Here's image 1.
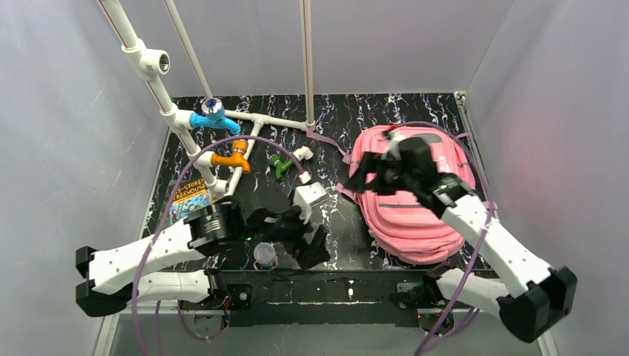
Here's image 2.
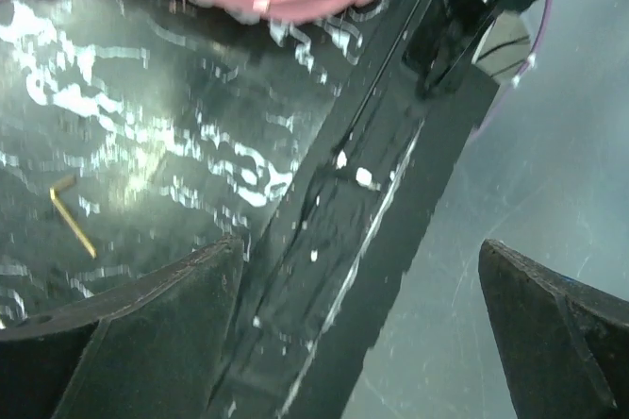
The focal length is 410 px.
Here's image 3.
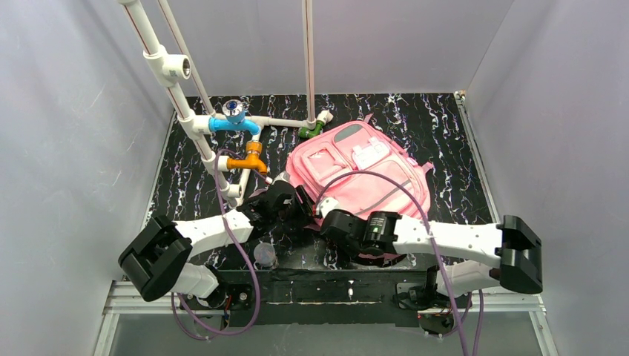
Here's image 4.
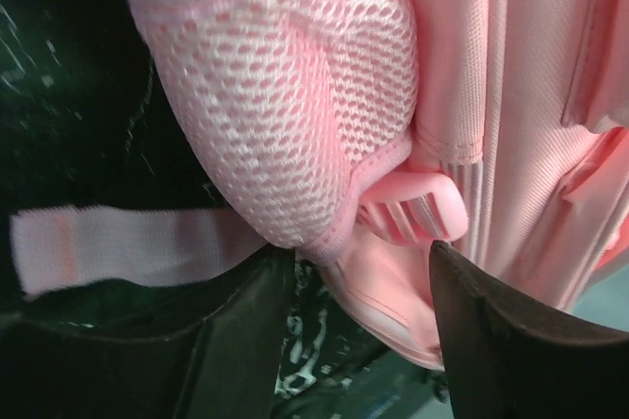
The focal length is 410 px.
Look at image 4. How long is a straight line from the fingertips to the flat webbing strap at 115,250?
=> Around 8.5 centimetres, I'd say.
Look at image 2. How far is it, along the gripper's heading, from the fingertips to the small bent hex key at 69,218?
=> Around 10.7 centimetres forward.
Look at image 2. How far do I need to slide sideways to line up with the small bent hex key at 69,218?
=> Something like 23.0 centimetres to the left.
